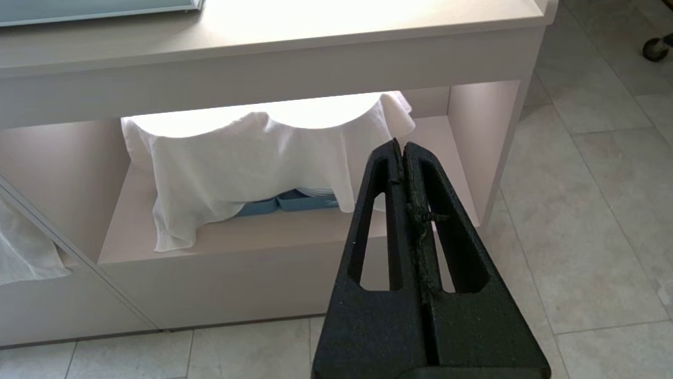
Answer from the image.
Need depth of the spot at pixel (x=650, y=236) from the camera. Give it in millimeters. 1307 millimeters.
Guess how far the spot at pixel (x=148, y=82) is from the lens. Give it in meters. 0.592 meters.
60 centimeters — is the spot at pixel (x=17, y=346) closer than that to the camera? Nope.
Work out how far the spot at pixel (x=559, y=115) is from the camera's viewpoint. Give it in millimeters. 1627 millimeters.
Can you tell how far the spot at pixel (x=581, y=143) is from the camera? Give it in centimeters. 153.8 centimeters.
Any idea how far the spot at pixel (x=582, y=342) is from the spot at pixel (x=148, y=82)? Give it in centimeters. 119.5 centimeters.
